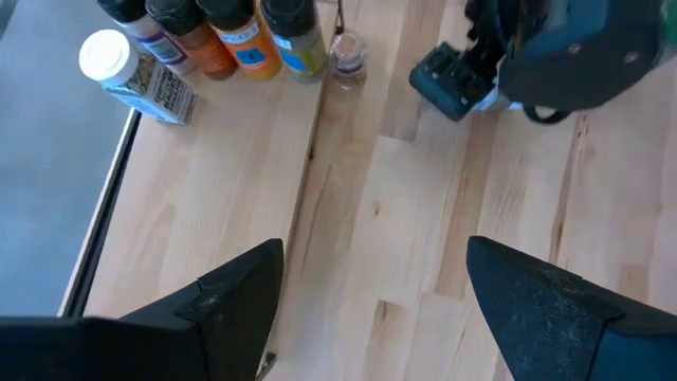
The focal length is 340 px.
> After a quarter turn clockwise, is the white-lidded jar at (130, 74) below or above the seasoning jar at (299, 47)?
Above.
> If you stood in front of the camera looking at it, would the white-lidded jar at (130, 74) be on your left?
No.
